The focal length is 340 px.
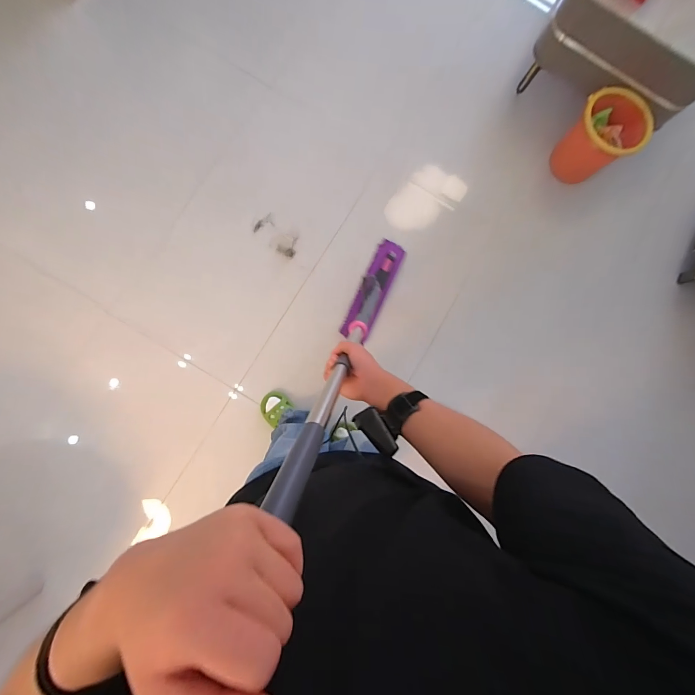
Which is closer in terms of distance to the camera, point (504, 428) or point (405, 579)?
point (405, 579)

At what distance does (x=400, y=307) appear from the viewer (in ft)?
4.183

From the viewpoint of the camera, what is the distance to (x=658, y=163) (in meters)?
1.295

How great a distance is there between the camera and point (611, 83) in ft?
3.801

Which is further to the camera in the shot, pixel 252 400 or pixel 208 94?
pixel 208 94

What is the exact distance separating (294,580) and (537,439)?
2078 mm

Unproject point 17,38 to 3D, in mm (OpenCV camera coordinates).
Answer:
(-1638, -1532, 1680)

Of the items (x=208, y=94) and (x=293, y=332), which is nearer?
(x=293, y=332)

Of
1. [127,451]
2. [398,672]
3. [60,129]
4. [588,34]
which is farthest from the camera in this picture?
[127,451]

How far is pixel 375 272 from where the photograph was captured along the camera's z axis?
1364 millimetres

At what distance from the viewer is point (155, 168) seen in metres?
2.169

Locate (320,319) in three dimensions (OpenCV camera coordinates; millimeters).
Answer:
(-112, -116, 1382)

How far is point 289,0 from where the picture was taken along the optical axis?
6.624 ft

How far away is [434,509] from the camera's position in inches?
16.82

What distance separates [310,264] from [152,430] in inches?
68.26

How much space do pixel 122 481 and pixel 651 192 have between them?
3.252 m

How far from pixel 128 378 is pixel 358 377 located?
86.91 inches

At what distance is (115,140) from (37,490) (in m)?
2.131

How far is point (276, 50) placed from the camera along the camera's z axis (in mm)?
2124

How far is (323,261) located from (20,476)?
216.8 cm

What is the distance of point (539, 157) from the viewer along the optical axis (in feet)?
4.962

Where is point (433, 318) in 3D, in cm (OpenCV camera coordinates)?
(32.2, -10.9, 126.2)

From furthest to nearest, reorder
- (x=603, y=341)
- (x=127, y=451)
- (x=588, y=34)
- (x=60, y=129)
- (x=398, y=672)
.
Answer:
(x=127, y=451) → (x=60, y=129) → (x=603, y=341) → (x=588, y=34) → (x=398, y=672)
